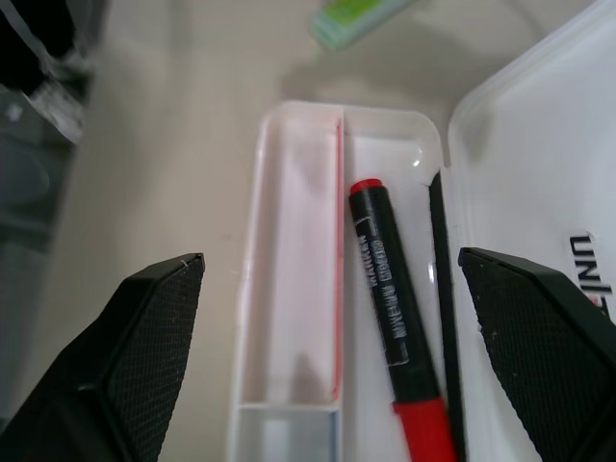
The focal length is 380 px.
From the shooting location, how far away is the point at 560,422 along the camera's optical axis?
65mm

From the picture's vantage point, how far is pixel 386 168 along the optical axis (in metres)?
0.192

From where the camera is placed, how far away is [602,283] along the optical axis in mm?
113

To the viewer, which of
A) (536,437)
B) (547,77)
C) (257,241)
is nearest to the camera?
(536,437)

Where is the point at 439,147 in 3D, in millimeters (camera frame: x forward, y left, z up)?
(183, -65, 40)

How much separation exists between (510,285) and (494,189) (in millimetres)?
86

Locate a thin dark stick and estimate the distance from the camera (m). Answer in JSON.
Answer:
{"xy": [440, 280], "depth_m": 0.166}

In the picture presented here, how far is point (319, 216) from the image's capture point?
18.7 centimetres

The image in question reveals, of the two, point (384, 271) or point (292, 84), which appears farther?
point (292, 84)

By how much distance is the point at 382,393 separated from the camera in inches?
6.12

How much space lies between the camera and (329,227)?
18.5 centimetres

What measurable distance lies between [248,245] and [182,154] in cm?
6.5

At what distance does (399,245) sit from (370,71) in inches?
4.71

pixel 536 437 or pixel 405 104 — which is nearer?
pixel 536 437

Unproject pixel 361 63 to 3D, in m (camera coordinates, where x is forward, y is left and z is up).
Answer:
(0.226, -0.034, 0.100)

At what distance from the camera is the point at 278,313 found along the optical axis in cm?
17.1

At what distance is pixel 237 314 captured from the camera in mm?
171

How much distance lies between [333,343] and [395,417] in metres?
0.038
